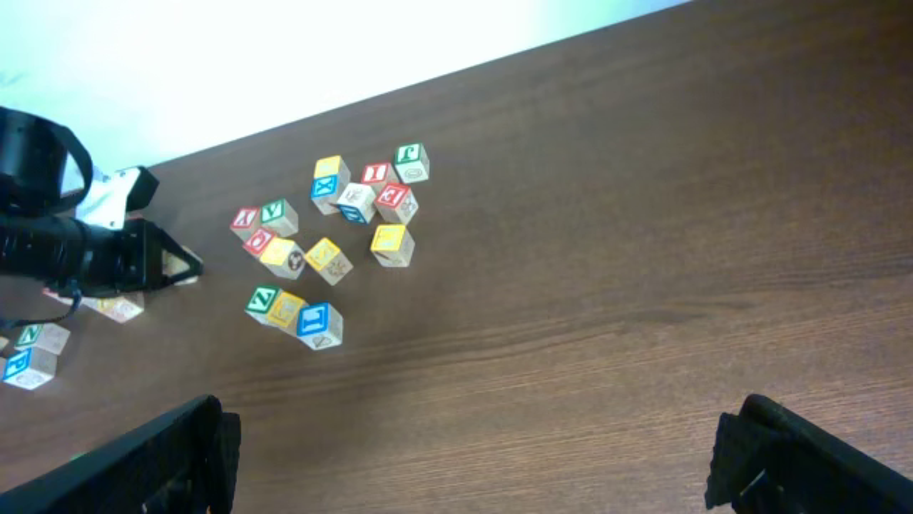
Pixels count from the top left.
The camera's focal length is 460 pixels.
what depth is the blue-faced cube near (x=318, y=316) at
[cm]
42.2 cm.

Ignore everything else; how wide is the blue-faced cube near (x=318, y=316) (cm)?
4.0 cm.

